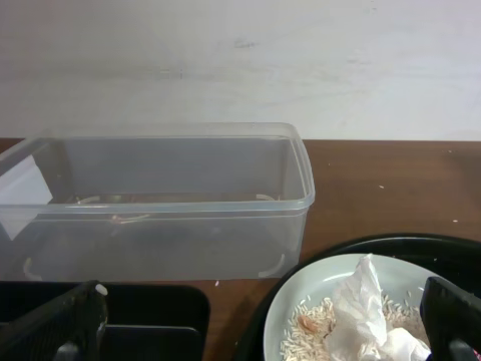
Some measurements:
Question: Does forward motion of 30 millimetres put the gripper's fingertips on the near side of the point level with the tissue at 360,341?
Answer: yes

Question: gripper right or left of the white dish at 402,275?
Answer: left

Question: On which side of the gripper's jaws does the tissue at 360,341 appear in the photo, left or right?
Answer: right

Question: which way does the white dish at 402,275 move in the image to get to the tissue at 360,341, up or down?
Answer: down

Question: Is advancing the gripper 100 millimetres too little to take its fingertips up to the white dish at 402,275?
Answer: yes

